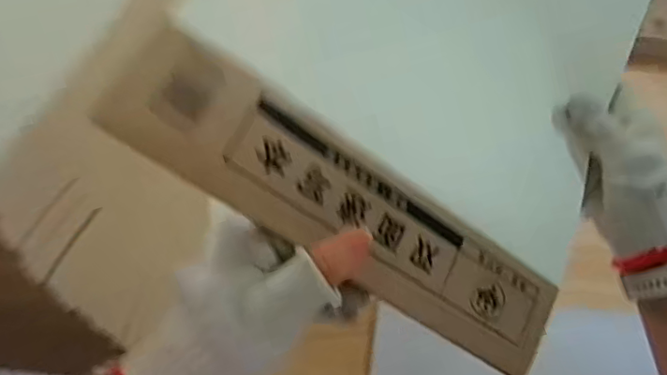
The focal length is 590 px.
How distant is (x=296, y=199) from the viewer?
0.928 feet

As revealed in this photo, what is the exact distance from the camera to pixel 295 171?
0.284m

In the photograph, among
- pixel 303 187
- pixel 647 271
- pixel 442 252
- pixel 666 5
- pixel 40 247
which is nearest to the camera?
pixel 303 187

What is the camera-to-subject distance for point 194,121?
0.265 m

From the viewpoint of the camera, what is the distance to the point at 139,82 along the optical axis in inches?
10.16

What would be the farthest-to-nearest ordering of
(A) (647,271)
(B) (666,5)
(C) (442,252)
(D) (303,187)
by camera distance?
(B) (666,5), (A) (647,271), (C) (442,252), (D) (303,187)

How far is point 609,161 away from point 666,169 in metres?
0.038

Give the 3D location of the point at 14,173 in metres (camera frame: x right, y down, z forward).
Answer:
(-0.164, -0.006, 0.327)

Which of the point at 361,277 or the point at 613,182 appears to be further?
the point at 613,182

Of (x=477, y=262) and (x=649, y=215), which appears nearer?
(x=477, y=262)

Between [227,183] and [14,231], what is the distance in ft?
0.446

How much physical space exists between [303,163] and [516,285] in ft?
0.483

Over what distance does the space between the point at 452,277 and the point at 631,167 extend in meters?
0.160

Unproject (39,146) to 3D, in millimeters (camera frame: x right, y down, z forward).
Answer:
(-159, -21, 344)

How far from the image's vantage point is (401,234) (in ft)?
1.000

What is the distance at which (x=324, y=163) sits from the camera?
29.1 cm

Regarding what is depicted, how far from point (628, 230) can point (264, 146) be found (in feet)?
0.876

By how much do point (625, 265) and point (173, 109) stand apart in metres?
0.317

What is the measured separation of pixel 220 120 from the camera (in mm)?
269

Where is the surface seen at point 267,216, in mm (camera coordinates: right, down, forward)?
(-29, 14, 276)

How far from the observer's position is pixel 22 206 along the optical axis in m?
0.333

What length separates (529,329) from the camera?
13.22 inches

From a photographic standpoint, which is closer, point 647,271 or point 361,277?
point 361,277
